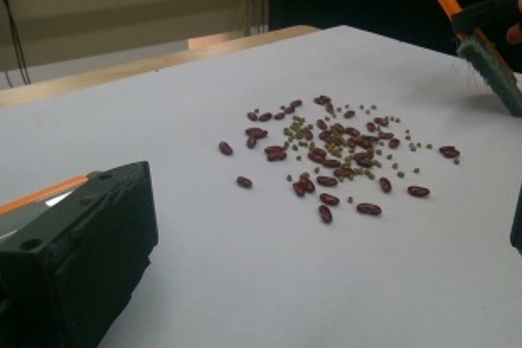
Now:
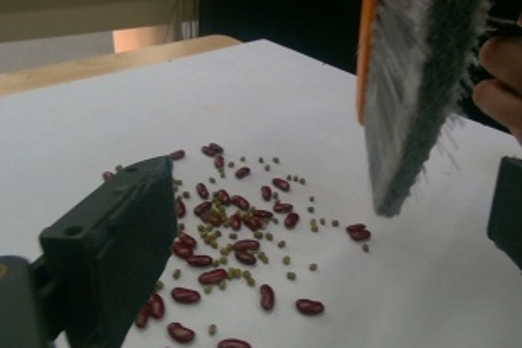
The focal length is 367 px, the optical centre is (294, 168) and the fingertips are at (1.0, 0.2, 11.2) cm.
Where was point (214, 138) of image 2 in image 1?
[322, 92]
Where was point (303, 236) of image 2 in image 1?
[405, 153]
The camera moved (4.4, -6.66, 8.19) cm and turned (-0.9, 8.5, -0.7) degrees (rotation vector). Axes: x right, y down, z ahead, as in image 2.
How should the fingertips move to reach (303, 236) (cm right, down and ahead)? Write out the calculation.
In image 1: (405, 153)
Lens distortion: small
Corrected for the turn = (405, 153) rotated by (0.9, -8.5, 0.7) degrees = (348, 149)
Shift in y = 149 - 236 = -87 px
Pixels from centre = 149 - 168 = -19 px
Depth = (focal length × move down - pixels from centre × move ahead) / shift = (367 × (-6.66) - (-19) × 8.19) / (-87) = (-2444.22 - (-155.61)) / (-87) = -2288.61 / (-87) = 26.3 cm
Right of the camera = (x - centre x) × depth / focal length = (303 - 294) × 26.3 / 367 = 0.6 cm
Down from the camera = (y - centre y) × depth / focal length = (236 - 168) × 26.3 / 367 = 4.9 cm
From the fingertips = (right, down, depth) - fingertips = (0.6, 4.9, 26.3) - (1.0, 0.2, 11.2) = (-0.4, 4.7, 15.1) cm
Between the fingers? no
